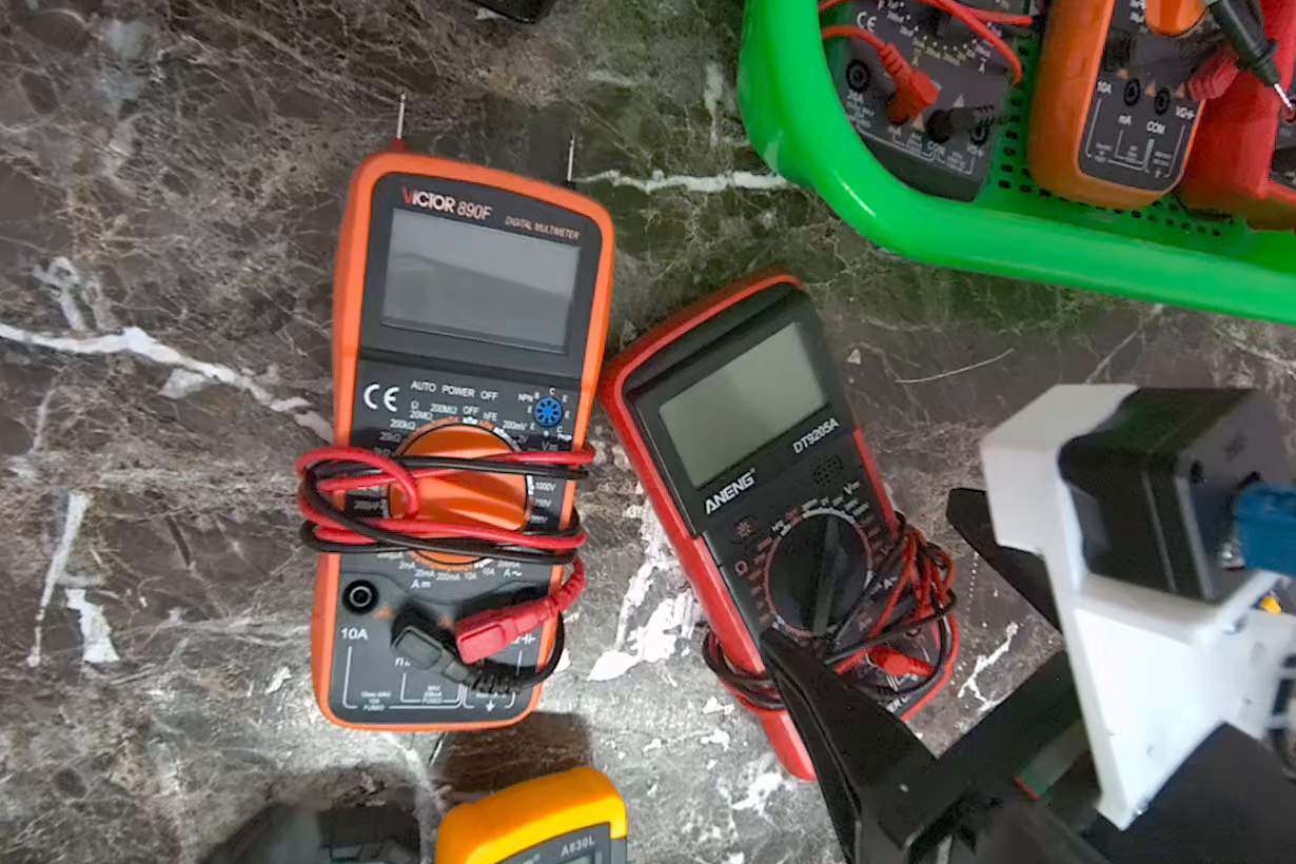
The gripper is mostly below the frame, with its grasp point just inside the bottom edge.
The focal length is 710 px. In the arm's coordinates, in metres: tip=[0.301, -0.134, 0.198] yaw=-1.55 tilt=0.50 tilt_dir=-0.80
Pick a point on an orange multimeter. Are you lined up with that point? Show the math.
Orange multimeter: pixel (462, 426)
Spot straight below the gripper: (494, 561)
Error right in the image ≈ -0.007 m
Error up in the image ≈ 0.039 m
Image right, in the arm's axes = (cos(yaw), sin(yaw)) = (cos(-1.55), sin(-1.55)) = (0.021, -1.000)
Image up, in the arm's axes = (-sin(yaw), cos(yaw)) = (1.000, 0.021)
Move = error right × image right + error up × image up = -0.007 × (0.021, -1.000) + 0.039 × (1.000, 0.021) = (0.039, 0.008) m
Goal = tip + move = (0.301, -0.134) + (0.039, 0.008) = (0.340, -0.126) m
Distance to move = √(0.039² + 0.008²) = 0.040 m
Lined up (within 0.02 m)? 0.040 ≥ 0.02, so no
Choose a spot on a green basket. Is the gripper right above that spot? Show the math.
Green basket: pixel (1086, 262)
Spot straight below the gripper: (494, 561)
Error right in the image ≈ 0.169 m
Error up in the image ≈ 0.085 m
Image right, in the arm's axes = (cos(yaw), sin(yaw)) = (cos(-1.55), sin(-1.55)) = (0.021, -1.000)
Image up, in the arm's axes = (-sin(yaw), cos(yaw)) = (1.000, 0.021)
Move = error right × image right + error up × image up = 0.169 × (0.021, -1.000) + 0.085 × (1.000, 0.021) = (0.089, -0.167) m
Goal = tip + move = (0.301, -0.134) + (0.089, -0.167) = (0.390, -0.301) m
Distance to move = √(0.089² + (-0.167)²) = 0.189 m
Lined up (within 0.02 m)? 0.189 ≥ 0.02, so no
